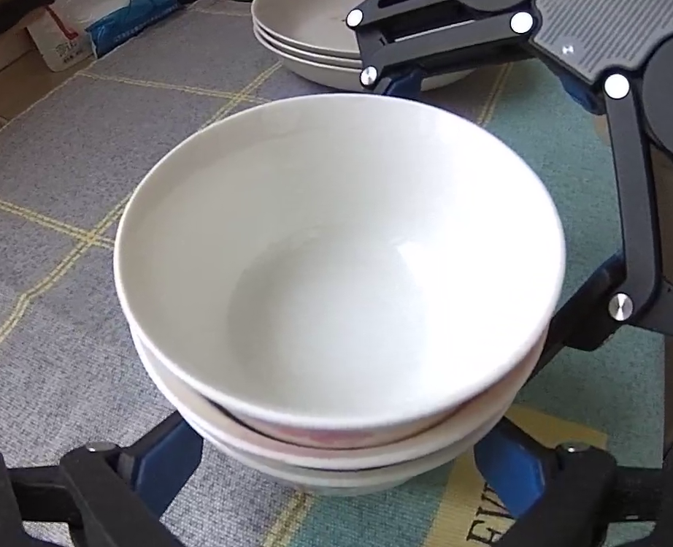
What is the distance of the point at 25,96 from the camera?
377mm

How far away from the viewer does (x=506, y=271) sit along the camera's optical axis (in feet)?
0.45

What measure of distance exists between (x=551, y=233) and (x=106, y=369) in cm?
17.0

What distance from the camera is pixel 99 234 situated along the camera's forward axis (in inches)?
10.12

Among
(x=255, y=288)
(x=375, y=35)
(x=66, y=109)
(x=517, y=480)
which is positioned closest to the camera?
(x=517, y=480)

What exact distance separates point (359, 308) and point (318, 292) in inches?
0.51

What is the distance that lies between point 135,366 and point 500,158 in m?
0.15

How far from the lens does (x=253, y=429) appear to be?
0.322 feet

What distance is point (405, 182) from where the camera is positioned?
158 mm

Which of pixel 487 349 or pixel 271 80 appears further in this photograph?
pixel 271 80

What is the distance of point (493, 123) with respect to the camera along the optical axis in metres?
0.33

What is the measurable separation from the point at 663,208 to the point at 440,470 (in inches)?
4.35

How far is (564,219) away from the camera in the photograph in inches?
10.38

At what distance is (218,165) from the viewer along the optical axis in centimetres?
14.8

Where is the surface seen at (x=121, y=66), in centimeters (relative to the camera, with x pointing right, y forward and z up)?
(-17.4, 39.4, 16.9)

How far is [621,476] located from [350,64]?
0.27m

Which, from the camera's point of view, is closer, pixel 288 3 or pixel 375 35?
pixel 375 35

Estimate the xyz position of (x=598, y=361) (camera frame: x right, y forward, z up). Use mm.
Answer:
(108, 204, -36)

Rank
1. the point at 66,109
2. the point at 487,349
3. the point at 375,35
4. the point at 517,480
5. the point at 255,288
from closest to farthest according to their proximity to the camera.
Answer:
the point at 517,480 → the point at 487,349 → the point at 255,288 → the point at 375,35 → the point at 66,109

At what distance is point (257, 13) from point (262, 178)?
0.24 metres

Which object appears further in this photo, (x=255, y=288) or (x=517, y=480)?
(x=255, y=288)

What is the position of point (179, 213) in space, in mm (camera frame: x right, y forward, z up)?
(-41, 139, 16)

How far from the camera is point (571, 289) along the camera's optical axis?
231mm
